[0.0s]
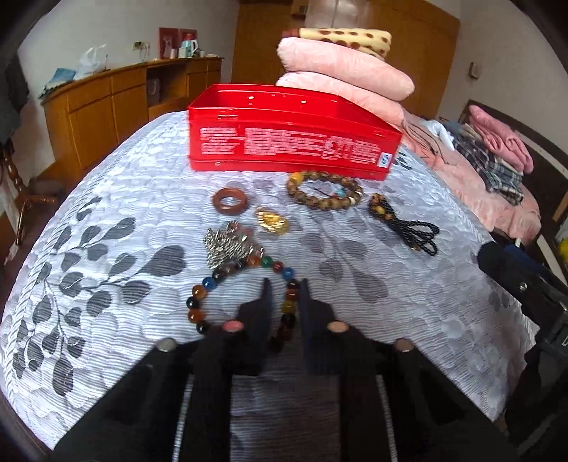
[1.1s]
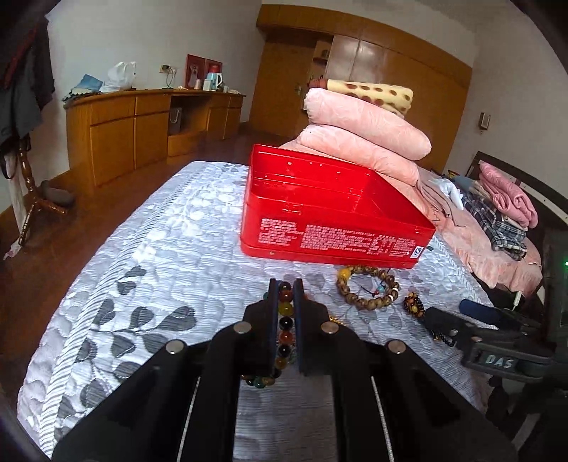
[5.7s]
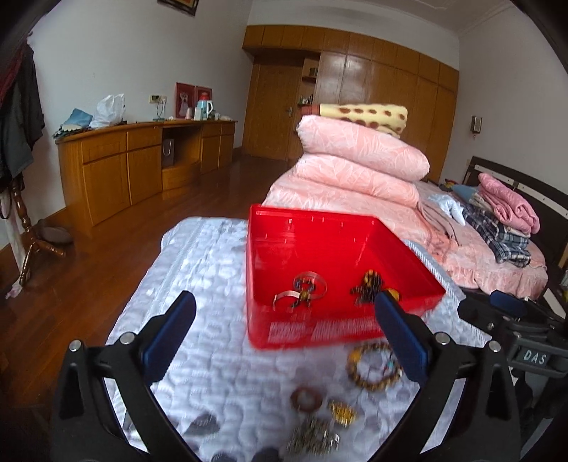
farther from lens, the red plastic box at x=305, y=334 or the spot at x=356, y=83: The spot at x=356, y=83.
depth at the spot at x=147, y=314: 20.6cm.
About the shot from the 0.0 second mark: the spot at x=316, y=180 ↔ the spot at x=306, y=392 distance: 19.5cm.
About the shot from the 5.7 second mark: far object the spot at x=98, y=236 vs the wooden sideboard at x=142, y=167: The wooden sideboard at x=142, y=167.
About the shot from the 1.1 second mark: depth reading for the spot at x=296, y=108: 347.0cm.
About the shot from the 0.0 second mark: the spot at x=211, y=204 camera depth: 17.2cm.
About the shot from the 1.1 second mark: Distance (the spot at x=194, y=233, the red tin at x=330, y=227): 15.0cm.
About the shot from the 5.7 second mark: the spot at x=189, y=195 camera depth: 178.0cm.
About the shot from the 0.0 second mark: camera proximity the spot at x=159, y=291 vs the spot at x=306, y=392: The spot at x=306, y=392.
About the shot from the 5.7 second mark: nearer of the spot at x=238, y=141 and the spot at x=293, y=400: The spot at x=293, y=400.
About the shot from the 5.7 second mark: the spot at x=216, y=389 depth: 15.4cm.
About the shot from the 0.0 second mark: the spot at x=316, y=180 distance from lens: 22.5cm.
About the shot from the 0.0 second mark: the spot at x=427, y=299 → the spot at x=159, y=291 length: 18.0cm.
